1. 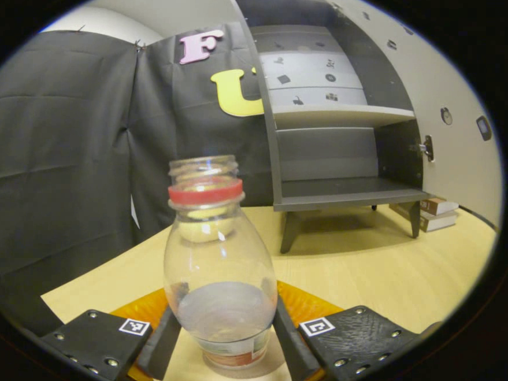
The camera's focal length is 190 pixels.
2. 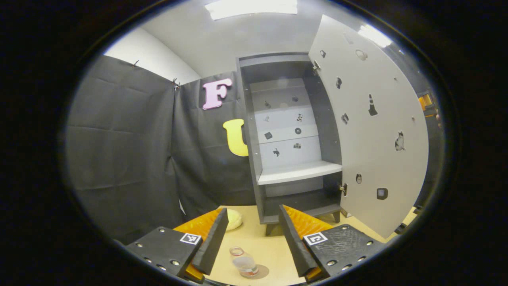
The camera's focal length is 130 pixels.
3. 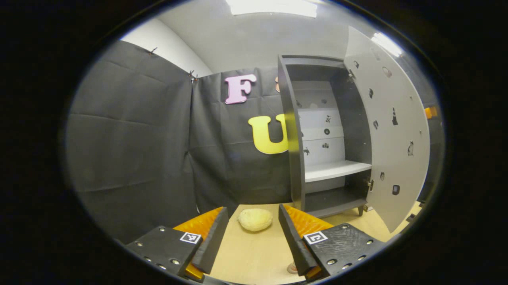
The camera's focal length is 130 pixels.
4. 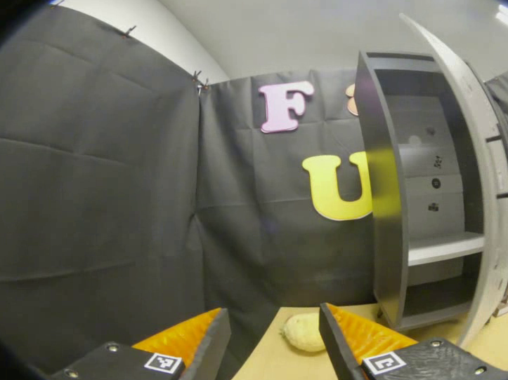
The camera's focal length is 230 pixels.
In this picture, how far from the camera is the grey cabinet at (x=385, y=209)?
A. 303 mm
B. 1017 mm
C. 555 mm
C.

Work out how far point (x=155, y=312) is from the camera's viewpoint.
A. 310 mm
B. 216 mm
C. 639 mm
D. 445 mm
C.

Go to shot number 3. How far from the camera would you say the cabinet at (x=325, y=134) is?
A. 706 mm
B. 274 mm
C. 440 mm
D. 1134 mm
A.

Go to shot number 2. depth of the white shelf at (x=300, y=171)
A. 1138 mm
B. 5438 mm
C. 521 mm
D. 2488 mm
C.

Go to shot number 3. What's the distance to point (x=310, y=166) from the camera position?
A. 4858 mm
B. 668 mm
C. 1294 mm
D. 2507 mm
B.

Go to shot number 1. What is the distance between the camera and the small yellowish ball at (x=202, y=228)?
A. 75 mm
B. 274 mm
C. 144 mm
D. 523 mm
A.

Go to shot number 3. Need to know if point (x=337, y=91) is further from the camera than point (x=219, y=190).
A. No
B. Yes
A.

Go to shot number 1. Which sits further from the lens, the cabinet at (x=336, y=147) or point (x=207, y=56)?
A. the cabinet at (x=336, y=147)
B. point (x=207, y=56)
B.

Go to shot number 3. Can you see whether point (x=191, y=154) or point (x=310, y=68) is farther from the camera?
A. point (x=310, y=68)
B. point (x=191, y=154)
B.

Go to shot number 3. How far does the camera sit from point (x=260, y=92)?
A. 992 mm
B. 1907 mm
A.

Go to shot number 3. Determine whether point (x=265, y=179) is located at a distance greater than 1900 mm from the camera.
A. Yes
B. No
B.

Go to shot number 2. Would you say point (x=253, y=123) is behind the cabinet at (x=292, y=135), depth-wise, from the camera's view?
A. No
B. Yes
A.

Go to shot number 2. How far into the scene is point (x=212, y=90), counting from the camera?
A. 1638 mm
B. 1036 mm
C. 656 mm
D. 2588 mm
B.

